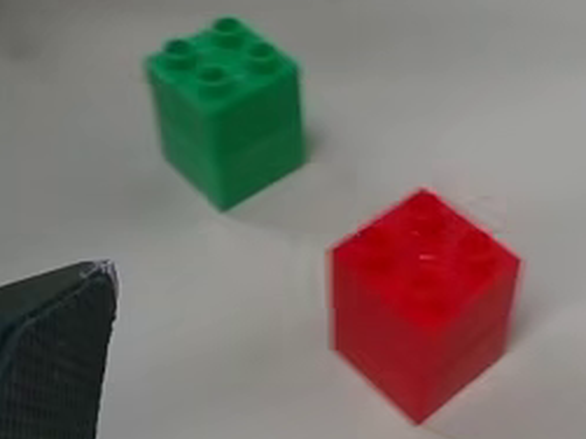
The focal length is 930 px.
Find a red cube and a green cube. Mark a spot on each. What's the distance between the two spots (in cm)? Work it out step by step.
Red cube: at (421, 279), depth ~ 19.1 cm
Green cube: at (225, 89), depth ~ 23.4 cm
Gap in the image plane ~ 6.3 cm
Depth gap = 23.4 - 19.1 = 4.3 cm
Distance = sqrt(gap in the image plane**2 + depth gap**2) = sqrt(6.3**2 + 4.3**2) = 7.6 cm
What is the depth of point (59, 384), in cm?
8.2
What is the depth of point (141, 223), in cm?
25.3
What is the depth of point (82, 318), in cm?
8.8
